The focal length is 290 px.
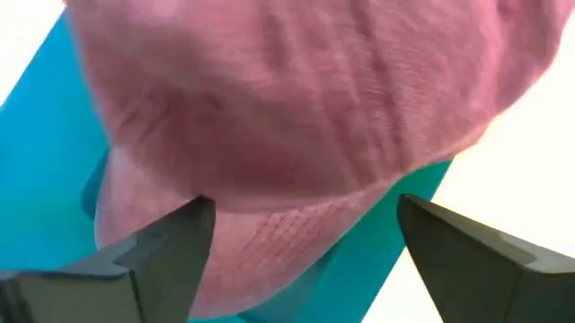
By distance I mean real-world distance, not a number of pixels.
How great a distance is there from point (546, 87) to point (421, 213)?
0.16 meters

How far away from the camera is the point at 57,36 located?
0.15 m

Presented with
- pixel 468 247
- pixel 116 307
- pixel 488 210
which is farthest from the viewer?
pixel 488 210

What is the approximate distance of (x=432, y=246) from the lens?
0.09 meters

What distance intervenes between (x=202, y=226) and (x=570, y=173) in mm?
214

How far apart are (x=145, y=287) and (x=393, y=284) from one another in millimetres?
158

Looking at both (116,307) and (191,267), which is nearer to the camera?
(116,307)

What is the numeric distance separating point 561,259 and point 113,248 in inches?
3.82

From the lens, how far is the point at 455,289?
0.255 ft

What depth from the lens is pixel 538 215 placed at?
6.85 inches

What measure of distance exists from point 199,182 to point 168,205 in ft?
0.07

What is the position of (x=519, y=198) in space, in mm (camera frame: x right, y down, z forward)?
(142, 23, 175)

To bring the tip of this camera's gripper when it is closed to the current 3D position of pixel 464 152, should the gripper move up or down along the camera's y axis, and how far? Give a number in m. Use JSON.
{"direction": "up", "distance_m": 0.024}

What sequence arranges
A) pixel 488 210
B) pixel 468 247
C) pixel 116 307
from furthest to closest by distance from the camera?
pixel 488 210
pixel 468 247
pixel 116 307

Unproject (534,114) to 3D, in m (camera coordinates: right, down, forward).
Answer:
(0.153, -0.029, 0.178)

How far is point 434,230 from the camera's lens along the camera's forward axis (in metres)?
0.09

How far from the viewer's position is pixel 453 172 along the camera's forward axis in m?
0.18

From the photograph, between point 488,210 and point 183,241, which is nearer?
point 183,241

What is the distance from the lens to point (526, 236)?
0.570ft

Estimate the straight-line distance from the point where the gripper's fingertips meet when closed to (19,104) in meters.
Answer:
0.16

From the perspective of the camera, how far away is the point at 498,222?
0.576 feet

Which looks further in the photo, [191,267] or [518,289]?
[191,267]

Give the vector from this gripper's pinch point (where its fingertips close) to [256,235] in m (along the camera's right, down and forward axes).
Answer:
(-0.025, 0.017, 0.030)

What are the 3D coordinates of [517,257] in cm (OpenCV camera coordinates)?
(4.9, 2.1, 6.2)

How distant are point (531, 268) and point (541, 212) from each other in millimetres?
157

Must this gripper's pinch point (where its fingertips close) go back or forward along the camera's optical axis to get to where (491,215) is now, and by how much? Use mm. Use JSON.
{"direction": "forward", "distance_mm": 67}

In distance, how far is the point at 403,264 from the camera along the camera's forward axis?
0.586 feet
